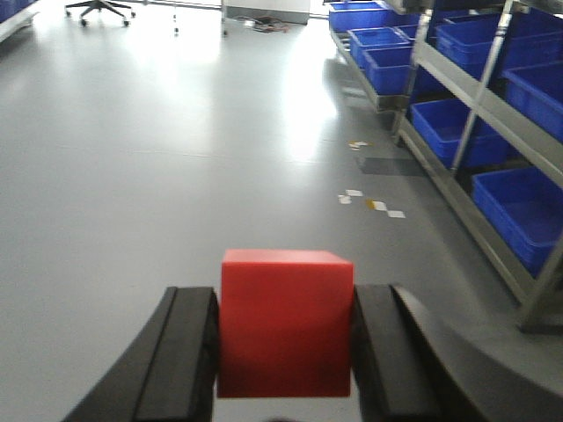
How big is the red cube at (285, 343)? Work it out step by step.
Physical size ≈ 3.6 cm
Edge pixels: (285, 396), (287, 251)
Size in the image = √((287 − 285)² + (396 − 251)²) = 145 px
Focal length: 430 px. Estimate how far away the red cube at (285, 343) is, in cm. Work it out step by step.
Depth = focal length × physical size / size in the image = 430 × 3.6 / 145 = 10.7 cm
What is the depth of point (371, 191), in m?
2.03
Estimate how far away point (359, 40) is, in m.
3.05
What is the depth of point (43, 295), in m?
1.36
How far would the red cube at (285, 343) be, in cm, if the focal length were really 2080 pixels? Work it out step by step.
Depth = focal length × physical size / size in the image = 2080 × 3.6 / 145 = 51.6 cm
